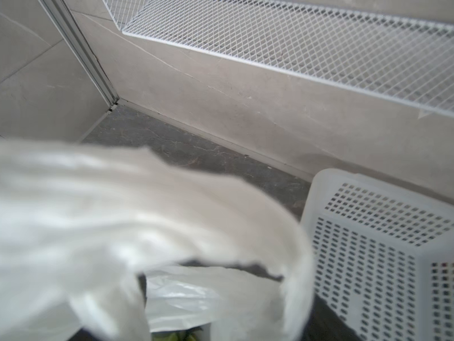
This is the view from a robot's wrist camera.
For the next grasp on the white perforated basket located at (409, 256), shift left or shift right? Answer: My answer: right.
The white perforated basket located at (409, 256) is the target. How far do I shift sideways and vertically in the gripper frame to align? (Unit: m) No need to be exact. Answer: You'd move 0.35 m right and 0.20 m down.
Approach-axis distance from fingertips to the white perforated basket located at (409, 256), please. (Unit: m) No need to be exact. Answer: About 0.19 m, forward only.
